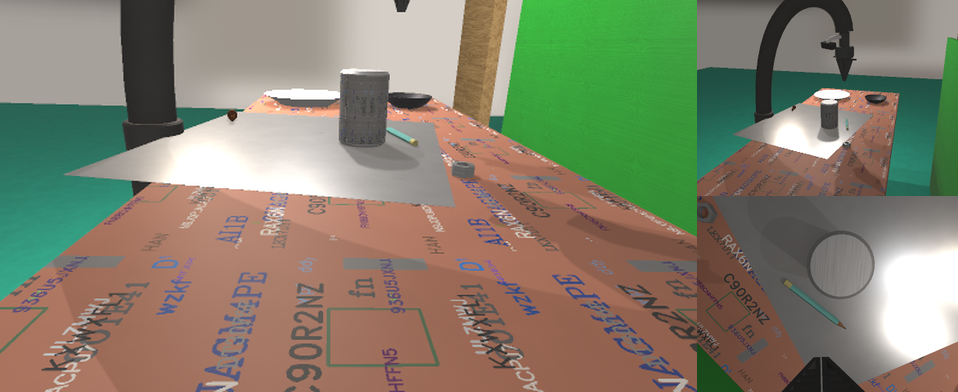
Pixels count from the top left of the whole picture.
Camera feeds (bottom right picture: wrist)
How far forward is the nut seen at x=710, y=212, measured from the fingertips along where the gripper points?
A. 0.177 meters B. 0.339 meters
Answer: A
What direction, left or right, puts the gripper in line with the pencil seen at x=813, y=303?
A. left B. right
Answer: A
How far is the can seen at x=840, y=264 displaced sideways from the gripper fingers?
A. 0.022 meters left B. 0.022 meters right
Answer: B
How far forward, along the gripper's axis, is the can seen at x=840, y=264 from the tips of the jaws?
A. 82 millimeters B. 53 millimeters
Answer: A
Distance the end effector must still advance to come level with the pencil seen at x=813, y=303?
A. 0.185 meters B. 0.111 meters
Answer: A
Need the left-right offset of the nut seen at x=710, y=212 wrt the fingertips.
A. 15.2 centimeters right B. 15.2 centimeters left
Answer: B
